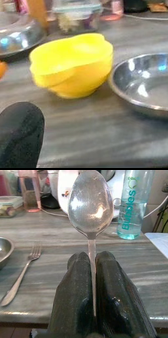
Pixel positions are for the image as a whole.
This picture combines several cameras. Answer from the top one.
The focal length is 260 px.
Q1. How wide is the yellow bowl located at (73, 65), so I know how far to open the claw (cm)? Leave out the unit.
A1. 10.3

